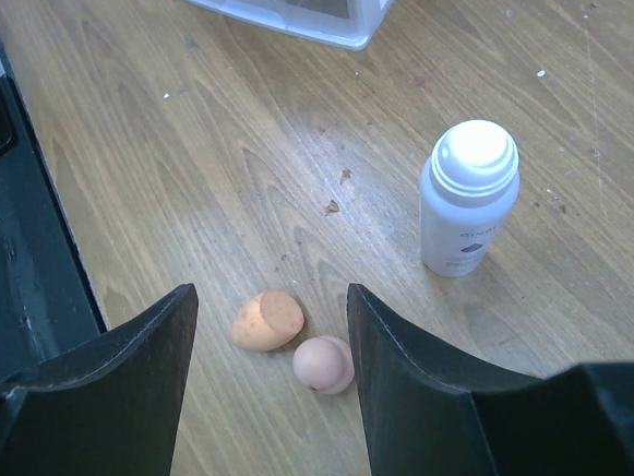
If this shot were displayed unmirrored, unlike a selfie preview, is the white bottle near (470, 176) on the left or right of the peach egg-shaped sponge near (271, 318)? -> Right
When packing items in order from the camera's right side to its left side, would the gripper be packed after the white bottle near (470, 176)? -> Yes
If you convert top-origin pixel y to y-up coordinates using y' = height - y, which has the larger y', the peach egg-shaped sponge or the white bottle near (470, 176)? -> The white bottle
